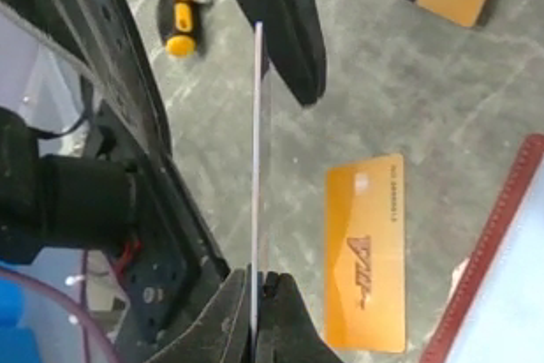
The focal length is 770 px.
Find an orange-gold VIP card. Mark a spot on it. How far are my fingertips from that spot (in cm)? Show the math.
Where the fingertips would meet: at (262, 288), depth ~ 14.9 cm
Orange-gold VIP card: at (363, 185), depth ~ 35.1 cm
Forward = object depth - fingertip depth = 35.1 - 14.9 = 20.2 cm
Right of the fingertips ~ 3.9 cm
Down from the fingertips ~ -2.1 cm
Straight-line distance = sqrt(forward**2 + right**2 + down**2) = sqrt(20.2**2 + 3.9**2 + (-2.1)**2) = 20.7 cm
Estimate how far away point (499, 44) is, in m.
0.297
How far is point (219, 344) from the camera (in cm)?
10.2
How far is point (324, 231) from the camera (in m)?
0.373
